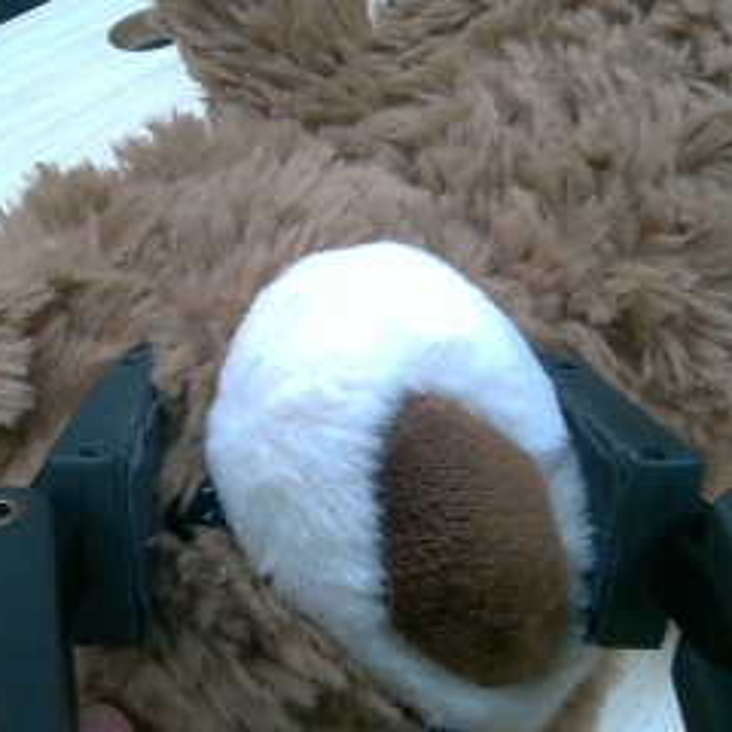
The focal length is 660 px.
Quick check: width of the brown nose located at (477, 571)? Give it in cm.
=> 2.1 centimetres
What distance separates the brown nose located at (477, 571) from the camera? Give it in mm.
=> About 76 millimetres from the camera.
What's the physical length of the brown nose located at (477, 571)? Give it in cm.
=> Estimated 3.3 centimetres.
